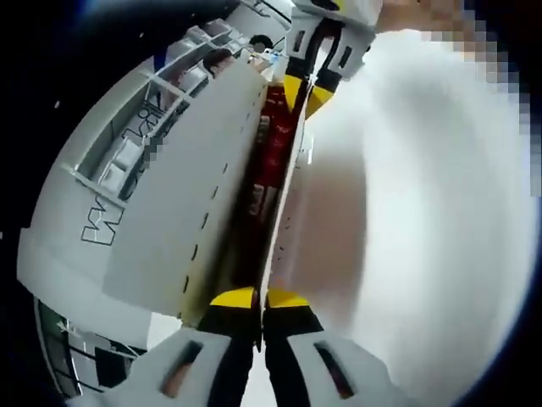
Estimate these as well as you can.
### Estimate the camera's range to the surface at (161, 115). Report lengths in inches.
approximately 82.5 inches

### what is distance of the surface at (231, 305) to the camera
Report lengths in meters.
approximately 0.082 meters

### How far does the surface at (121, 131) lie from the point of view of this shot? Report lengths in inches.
approximately 66.5 inches

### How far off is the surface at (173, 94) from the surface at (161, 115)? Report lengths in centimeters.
approximately 39.6 centimeters

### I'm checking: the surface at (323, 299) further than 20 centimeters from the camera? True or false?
false

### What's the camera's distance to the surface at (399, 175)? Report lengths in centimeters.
approximately 13.6 centimeters

